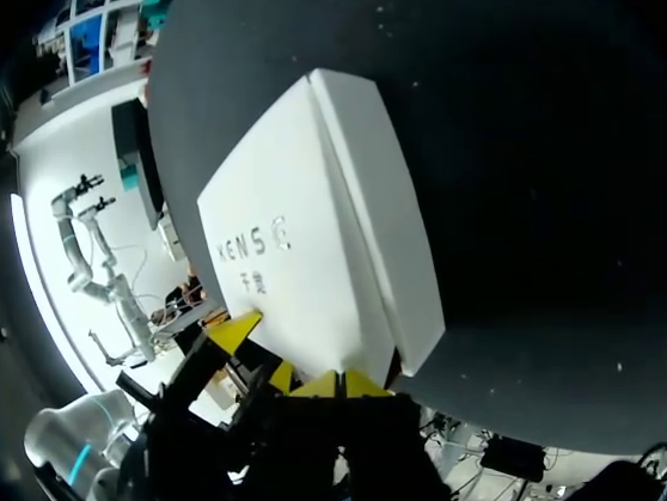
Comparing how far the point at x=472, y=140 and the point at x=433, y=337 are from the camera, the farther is the point at x=433, y=337.
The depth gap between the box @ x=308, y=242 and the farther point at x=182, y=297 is 219.7 centimetres.
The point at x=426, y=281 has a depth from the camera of 11.2 centimetres.
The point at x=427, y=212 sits 11.4 centimetres from the camera.
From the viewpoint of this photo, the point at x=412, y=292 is 10.3 centimetres away.
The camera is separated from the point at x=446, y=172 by 9.9 centimetres.
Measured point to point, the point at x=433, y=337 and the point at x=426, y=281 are 3.2 centimetres apart.
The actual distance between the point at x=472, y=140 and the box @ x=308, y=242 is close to 8.1 centimetres.
